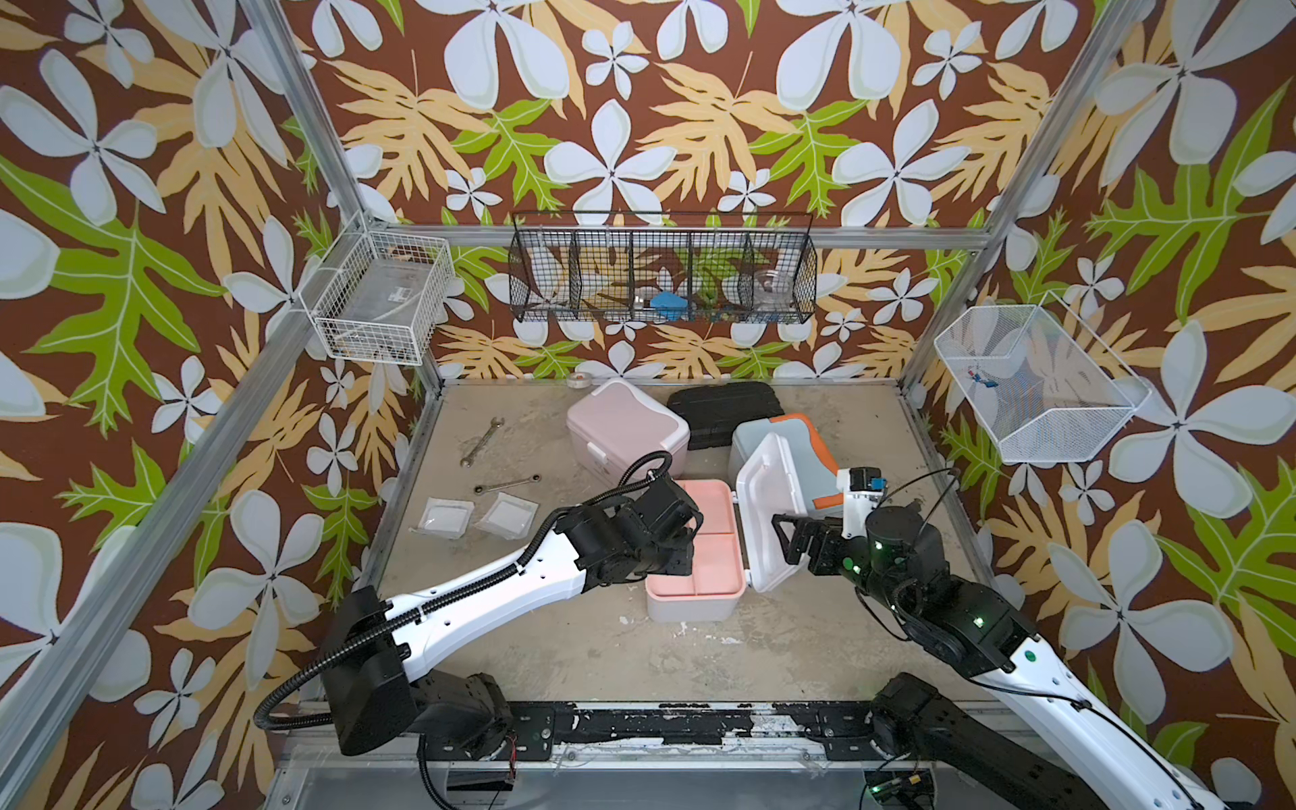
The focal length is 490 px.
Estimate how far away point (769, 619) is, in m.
0.874
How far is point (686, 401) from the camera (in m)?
1.102
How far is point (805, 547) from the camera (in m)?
0.637
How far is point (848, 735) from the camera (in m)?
0.754
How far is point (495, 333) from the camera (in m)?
1.160
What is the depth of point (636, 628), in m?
0.862
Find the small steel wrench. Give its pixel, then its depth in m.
(478, 491), 1.037 m
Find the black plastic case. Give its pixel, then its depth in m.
(710, 423), 0.982 m
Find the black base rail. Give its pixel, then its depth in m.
(533, 730), 0.760 m
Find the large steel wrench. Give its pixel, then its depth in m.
(465, 462), 1.083 m
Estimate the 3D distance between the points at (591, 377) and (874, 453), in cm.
69.1
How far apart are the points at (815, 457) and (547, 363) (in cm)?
68.5
